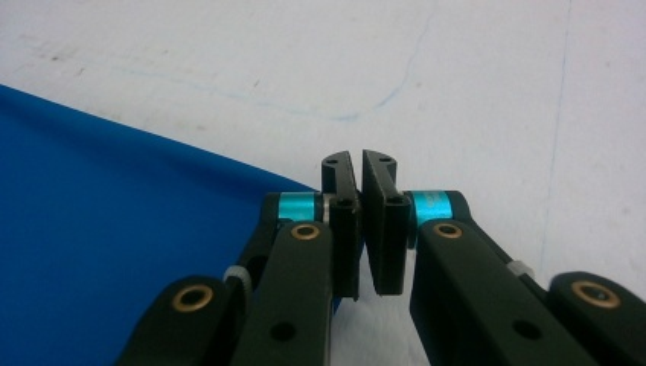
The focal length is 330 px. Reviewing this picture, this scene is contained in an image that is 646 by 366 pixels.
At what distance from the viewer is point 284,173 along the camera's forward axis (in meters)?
0.149

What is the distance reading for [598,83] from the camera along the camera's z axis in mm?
154

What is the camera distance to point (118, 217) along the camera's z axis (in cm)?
14.4

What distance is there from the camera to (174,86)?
0.192m

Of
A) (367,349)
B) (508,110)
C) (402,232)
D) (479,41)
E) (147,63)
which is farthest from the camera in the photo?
(147,63)

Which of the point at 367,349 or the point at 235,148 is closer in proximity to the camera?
the point at 367,349

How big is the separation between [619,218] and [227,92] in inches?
7.21

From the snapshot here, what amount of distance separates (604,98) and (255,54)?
0.179m

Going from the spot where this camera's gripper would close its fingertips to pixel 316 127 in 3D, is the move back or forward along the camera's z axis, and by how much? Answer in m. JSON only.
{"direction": "forward", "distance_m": 0.049}

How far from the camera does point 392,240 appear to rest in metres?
0.082

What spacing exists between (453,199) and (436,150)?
0.212 ft

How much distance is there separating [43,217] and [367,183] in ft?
0.482

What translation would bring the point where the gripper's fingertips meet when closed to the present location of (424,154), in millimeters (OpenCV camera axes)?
(36, -19, 32)

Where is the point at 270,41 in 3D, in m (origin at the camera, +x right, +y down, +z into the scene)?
(-0.032, -0.086, 0.203)

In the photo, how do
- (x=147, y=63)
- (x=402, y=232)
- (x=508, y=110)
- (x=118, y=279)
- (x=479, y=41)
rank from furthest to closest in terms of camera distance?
(x=147, y=63) > (x=479, y=41) > (x=508, y=110) > (x=118, y=279) > (x=402, y=232)

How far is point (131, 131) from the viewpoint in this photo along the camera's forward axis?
168 millimetres

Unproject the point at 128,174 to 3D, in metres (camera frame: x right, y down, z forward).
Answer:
(-0.091, -0.004, 0.155)

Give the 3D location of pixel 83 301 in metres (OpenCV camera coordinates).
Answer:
(-0.090, 0.045, 0.124)

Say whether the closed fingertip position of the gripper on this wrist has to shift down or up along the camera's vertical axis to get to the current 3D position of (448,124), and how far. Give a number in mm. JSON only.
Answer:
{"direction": "up", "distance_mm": 33}

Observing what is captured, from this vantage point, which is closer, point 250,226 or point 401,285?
point 401,285

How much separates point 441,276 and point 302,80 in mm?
143

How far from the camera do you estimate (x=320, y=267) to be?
6.1 centimetres

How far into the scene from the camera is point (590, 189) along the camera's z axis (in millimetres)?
126

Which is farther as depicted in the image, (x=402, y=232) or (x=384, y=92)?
(x=384, y=92)

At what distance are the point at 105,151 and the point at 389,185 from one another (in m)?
0.147

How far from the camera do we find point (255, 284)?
71 millimetres

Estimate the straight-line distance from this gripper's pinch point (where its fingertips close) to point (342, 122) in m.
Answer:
0.060
